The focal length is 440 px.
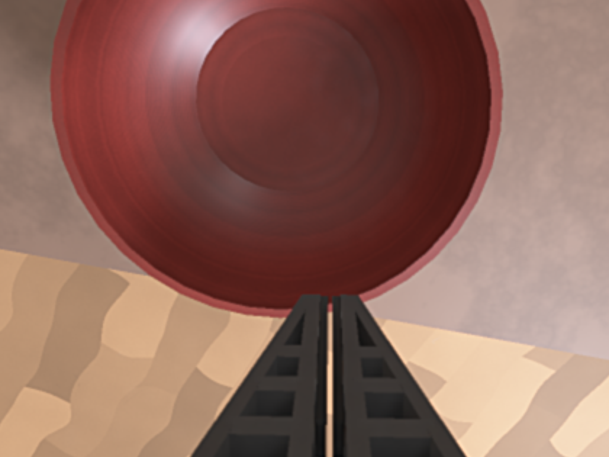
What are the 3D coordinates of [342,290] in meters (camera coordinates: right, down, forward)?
(0.013, 0.019, 0.143)

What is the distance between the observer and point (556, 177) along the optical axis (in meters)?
0.167

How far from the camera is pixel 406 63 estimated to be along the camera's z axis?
138 millimetres

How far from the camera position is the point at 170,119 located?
0.151 m

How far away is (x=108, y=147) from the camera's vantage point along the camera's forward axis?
13.5 cm

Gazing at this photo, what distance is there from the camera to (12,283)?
0.632ft

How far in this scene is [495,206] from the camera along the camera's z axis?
172mm

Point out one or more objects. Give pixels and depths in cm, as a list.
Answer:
- bowl [276,90]: 15.2 cm

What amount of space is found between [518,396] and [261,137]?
6.64 inches

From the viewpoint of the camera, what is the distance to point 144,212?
0.470ft

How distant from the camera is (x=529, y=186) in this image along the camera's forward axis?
169mm

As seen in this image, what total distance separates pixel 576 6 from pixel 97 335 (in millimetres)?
230

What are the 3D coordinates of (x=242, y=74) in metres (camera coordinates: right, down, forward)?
(-0.021, -0.054, 0.150)
